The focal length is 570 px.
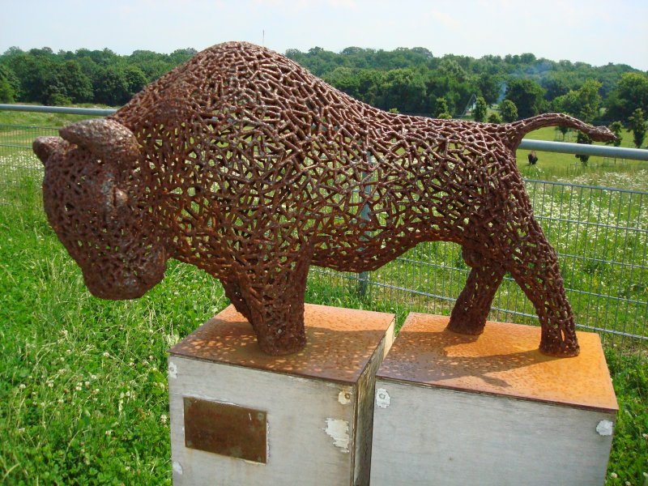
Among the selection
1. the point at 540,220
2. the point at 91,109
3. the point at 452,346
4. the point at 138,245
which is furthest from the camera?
the point at 91,109

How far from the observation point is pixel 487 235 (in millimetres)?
2732

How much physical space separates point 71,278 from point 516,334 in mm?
3985

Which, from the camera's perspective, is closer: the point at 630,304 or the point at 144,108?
the point at 144,108

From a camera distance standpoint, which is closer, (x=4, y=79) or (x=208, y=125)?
(x=208, y=125)

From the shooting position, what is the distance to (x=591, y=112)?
117 ft

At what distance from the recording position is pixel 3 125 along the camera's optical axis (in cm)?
771

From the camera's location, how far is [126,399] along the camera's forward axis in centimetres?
361

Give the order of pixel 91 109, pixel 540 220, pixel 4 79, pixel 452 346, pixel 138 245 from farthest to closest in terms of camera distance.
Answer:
pixel 4 79 → pixel 91 109 → pixel 540 220 → pixel 452 346 → pixel 138 245

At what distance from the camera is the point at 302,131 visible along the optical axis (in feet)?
8.29

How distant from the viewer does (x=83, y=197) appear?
2311 mm

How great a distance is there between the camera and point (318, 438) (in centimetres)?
271

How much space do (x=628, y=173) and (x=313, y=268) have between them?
3.84 meters

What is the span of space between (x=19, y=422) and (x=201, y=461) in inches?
43.0

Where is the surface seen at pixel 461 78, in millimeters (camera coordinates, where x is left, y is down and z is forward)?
(-10423, -12452, 43312)

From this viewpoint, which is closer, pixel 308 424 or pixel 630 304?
pixel 308 424

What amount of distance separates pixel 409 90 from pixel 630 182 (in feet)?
101

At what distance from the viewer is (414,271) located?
16.6 feet

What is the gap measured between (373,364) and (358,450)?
0.44m

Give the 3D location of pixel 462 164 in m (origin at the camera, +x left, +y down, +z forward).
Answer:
(-0.65, -0.37, 2.67)

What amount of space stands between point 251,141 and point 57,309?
9.64 feet

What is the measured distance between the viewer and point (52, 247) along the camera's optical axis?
6086 millimetres

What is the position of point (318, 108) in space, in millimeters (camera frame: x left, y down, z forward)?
(24, -613, 2609)
